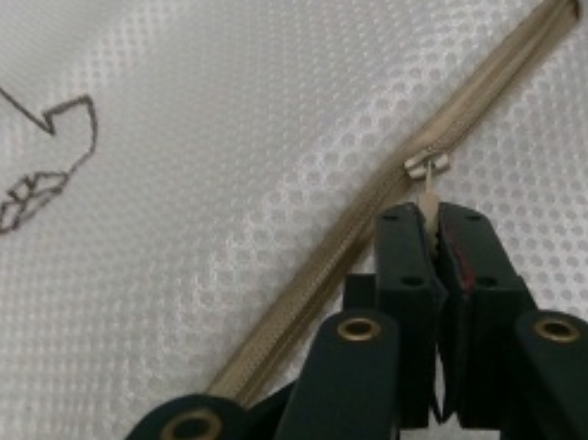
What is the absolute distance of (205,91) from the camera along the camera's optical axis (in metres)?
0.18

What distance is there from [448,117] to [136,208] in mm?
94

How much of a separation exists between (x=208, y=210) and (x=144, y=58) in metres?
0.08

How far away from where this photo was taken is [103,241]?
0.16m

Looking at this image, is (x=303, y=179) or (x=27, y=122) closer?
(x=303, y=179)

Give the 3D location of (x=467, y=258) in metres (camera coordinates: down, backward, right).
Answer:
(0.006, -0.081, 0.028)

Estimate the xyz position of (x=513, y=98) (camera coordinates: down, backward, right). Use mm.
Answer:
(-35, -139, 62)

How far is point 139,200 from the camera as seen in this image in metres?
0.16

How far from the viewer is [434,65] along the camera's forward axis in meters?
0.13

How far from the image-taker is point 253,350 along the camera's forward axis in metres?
0.10

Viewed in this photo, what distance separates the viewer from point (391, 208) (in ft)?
0.34

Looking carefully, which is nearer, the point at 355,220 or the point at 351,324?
the point at 351,324

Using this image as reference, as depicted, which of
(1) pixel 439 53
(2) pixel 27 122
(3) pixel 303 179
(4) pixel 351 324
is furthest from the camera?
(2) pixel 27 122

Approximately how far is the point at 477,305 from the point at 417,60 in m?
0.08

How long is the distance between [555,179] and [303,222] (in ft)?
0.24

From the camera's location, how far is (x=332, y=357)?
0.07 m

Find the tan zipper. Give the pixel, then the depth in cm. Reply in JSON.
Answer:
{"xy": [348, 229], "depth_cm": 10.9}

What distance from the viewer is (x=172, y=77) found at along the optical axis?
18.9 centimetres

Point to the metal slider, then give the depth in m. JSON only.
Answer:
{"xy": [429, 160], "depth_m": 0.115}
